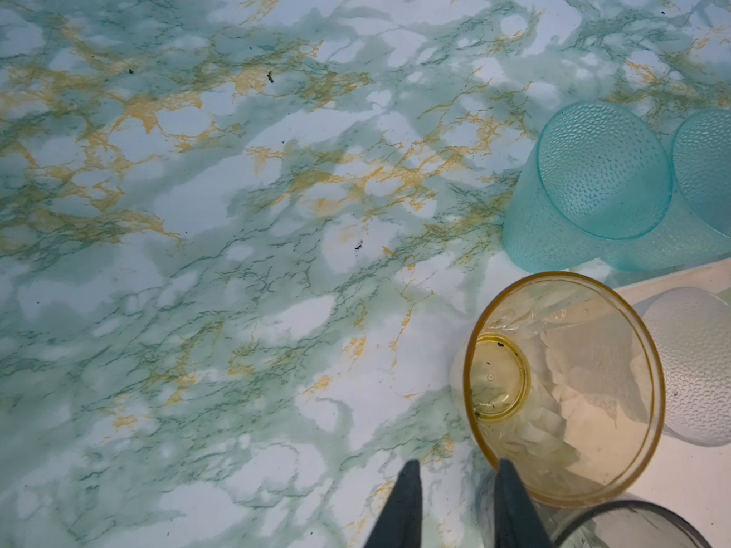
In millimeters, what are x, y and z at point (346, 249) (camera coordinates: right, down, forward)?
(-11, -18, 299)

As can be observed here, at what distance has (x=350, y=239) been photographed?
0.30 metres

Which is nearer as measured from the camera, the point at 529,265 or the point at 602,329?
the point at 602,329

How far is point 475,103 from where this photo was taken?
12.57 inches

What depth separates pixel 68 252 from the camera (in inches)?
12.38

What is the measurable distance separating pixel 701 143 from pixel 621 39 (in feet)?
0.72

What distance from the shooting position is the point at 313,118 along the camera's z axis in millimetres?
326

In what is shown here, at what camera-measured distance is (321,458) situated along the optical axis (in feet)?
0.88

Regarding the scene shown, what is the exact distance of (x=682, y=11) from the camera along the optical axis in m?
0.33

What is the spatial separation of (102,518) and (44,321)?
0.12m

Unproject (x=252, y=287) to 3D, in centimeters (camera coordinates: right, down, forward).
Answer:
(-7.7, 0.8, 29.8)

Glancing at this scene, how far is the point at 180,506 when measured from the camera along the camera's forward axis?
0.888 ft

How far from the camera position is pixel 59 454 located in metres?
0.28

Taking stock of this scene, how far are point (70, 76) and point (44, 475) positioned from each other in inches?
10.44

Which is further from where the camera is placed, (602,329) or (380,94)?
(380,94)

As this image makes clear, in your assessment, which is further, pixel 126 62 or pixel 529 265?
pixel 126 62

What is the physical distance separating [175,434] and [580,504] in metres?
0.25
